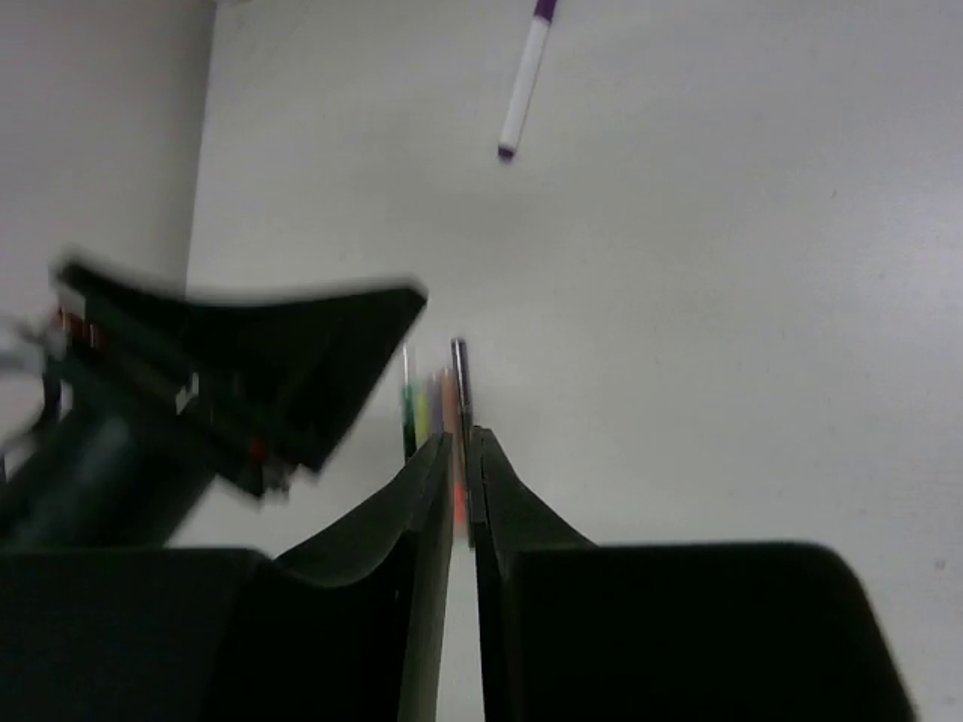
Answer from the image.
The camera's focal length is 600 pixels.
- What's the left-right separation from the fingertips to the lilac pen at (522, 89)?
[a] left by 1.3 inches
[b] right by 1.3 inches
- b
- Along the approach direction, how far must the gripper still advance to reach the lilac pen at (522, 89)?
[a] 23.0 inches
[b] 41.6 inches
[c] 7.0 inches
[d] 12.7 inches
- d
